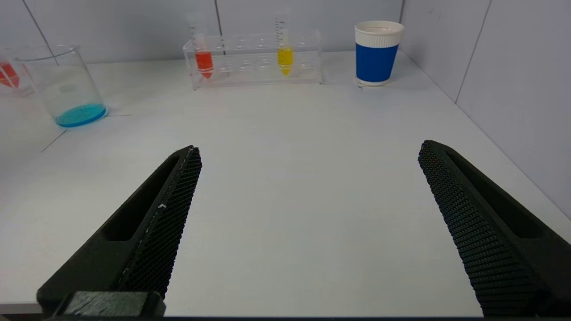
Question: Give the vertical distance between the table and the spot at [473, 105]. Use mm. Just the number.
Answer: 18

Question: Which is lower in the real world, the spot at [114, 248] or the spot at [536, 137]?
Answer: spot at [536, 137]

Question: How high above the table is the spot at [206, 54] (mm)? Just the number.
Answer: 56

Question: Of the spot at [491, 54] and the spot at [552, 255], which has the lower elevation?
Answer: spot at [491, 54]

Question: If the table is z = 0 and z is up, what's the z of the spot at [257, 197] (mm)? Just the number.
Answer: 0

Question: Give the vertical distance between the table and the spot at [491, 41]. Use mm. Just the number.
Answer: 100

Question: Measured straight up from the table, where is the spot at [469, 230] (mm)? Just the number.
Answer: 142

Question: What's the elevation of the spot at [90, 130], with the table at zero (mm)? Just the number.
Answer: 0

